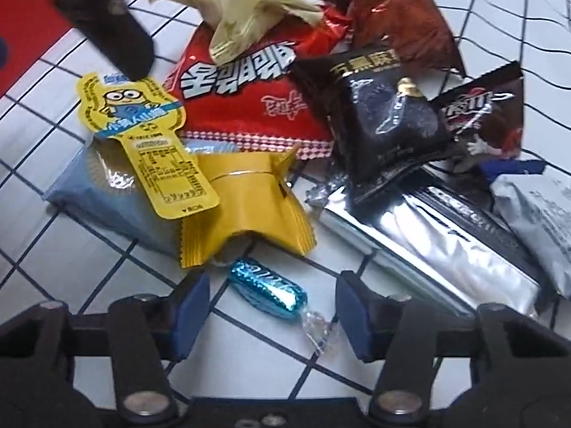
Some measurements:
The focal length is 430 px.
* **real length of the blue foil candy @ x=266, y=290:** 3 cm
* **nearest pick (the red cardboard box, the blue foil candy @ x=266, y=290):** The blue foil candy
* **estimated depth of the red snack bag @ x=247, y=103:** 20 cm
